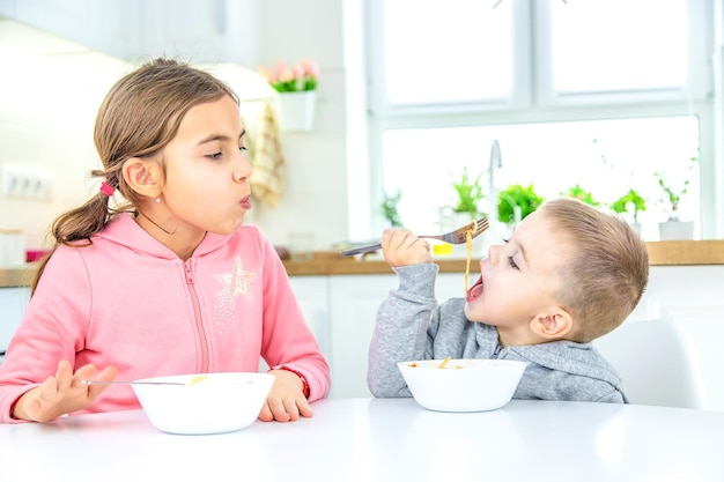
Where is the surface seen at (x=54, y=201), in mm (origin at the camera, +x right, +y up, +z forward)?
(-980, 125, 2922)

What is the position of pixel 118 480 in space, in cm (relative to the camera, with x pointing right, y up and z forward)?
(-19, -19, 73)

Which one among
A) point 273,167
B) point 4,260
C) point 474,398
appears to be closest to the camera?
point 474,398

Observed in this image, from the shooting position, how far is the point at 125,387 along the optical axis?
133 centimetres

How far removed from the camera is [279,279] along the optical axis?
1.51 metres

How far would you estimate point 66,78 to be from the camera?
302 centimetres

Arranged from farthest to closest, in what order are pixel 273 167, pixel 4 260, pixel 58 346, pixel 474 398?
pixel 273 167 → pixel 4 260 → pixel 58 346 → pixel 474 398

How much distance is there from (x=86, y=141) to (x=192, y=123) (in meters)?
1.92

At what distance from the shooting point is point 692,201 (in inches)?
138

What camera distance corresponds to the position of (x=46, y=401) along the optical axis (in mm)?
984

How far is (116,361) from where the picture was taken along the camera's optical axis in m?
1.32

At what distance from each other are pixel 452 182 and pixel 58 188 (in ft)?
4.81

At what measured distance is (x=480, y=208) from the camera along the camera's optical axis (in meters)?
3.55

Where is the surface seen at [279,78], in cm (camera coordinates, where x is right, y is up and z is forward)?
(-31, 62, 346)

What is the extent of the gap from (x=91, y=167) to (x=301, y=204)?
2.62 ft

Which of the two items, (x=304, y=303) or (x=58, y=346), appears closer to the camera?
(x=58, y=346)

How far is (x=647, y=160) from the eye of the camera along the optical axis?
11.6ft

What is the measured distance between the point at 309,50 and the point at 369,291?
124 cm

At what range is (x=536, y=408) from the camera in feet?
3.53

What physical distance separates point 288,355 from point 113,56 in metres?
1.77

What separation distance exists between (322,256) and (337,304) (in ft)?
2.15

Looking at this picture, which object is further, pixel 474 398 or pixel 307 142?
pixel 307 142

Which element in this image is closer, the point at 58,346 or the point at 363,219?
the point at 58,346
